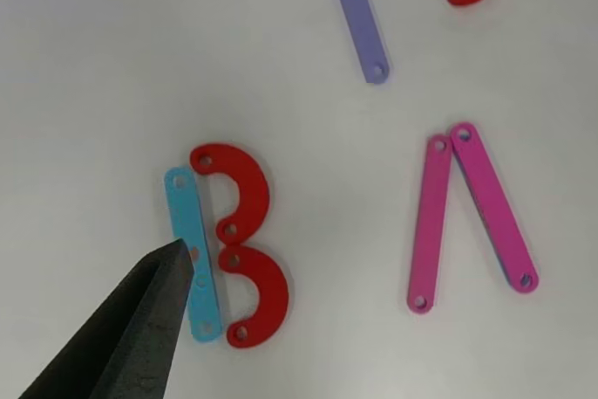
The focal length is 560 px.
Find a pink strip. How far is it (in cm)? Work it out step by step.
Pixel: (480, 175)
Opposite edges: (459, 124), (528, 291)
Apparent size = sqrt((528 - 459)**2 + (291 - 124)**2) = 181 px
Physical size ~ 13.1 cm
Depth = focal length * physical size / apparent size = 560 * 13.1 / 181 = 40.5 cm
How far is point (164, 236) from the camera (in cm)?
39.0
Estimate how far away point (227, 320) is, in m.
0.392
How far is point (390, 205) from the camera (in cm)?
40.4
